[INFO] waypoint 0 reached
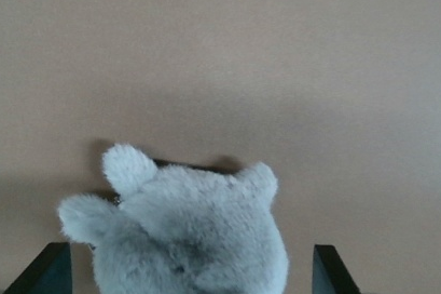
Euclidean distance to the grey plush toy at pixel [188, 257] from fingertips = 0.009 metres
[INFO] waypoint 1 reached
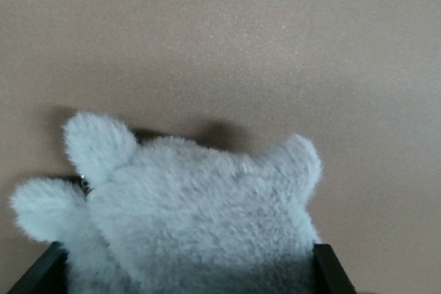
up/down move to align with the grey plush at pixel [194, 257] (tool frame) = up by 0.020 metres
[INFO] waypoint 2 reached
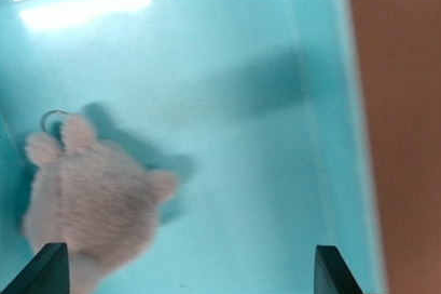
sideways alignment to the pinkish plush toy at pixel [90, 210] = left by 0.067 metres
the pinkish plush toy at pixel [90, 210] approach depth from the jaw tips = 0.089 metres
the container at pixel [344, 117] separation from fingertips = 0.109 metres
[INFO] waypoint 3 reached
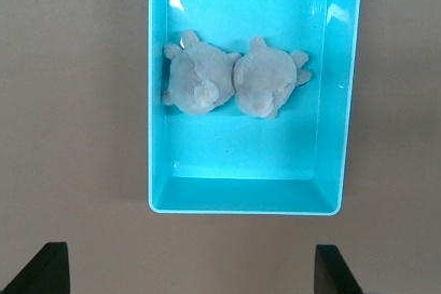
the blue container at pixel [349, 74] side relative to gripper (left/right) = right
